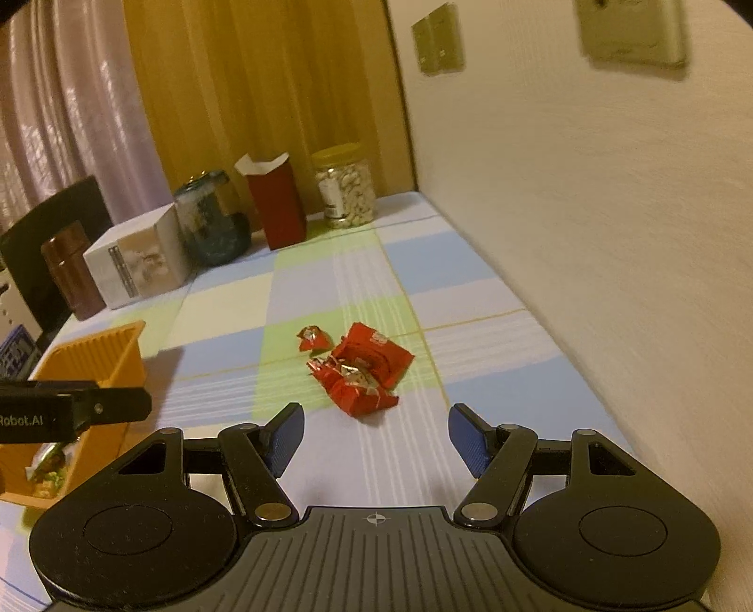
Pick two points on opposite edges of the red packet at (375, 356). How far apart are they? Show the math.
True size ≈ 6.6 cm
Endpoints: (343, 337), (403, 372)
Size in the image = √((403 - 343)² + (372 - 337)²) = 69 px
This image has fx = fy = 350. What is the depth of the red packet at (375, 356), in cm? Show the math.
Depth = focal length · true size / size in the image = 350 · 6.6 / 69 = 33.5 cm
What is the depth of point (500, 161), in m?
0.328
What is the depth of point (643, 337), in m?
0.186
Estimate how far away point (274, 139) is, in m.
0.601
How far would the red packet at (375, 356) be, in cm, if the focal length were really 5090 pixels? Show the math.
Depth = focal length · true size / size in the image = 5090 · 6.6 / 69 = 486.9 cm
